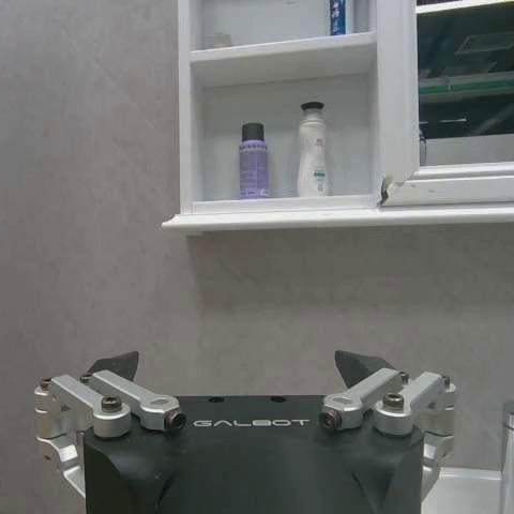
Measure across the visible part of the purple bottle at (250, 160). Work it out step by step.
Real span ≈ 4.0 cm
Endpoints: (240, 161), (267, 160)
Span in the image = √((267 − 240)² + (161 − 160)²) = 27 px
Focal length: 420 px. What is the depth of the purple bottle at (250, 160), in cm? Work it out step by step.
Distance = focal length × real span ÷ span in the image = 420 × 4.0 ÷ 27 = 62.2 cm
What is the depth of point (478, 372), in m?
0.621
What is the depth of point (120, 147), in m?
0.736
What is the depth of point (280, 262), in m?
0.678
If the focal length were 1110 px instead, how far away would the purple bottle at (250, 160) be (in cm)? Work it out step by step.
Distance = focal length × real span ÷ span in the image = 1110 × 4.0 ÷ 27 = 164.4 cm
